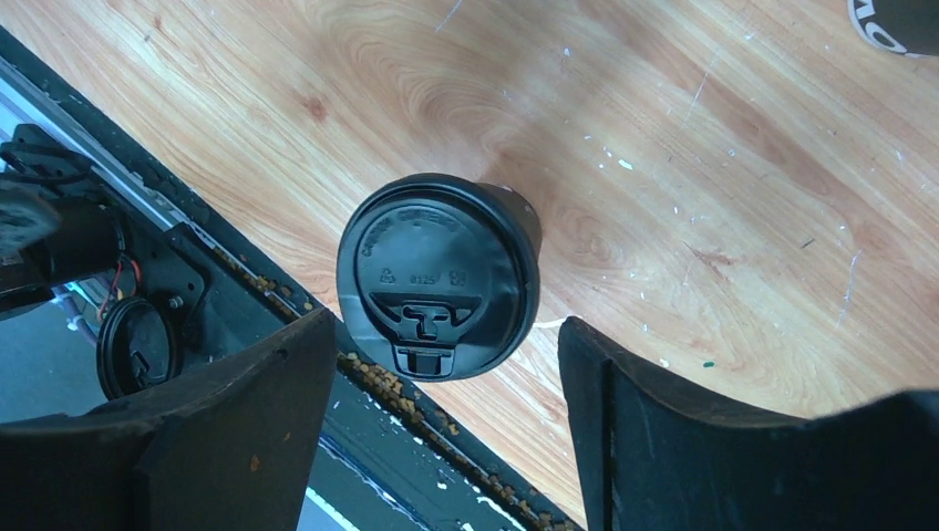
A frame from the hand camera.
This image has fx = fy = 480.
1. How far ahead of the fingertips is the black lid located at (439, 259), measured along the gripper's pointing direction, in centimeters?
3.8 cm
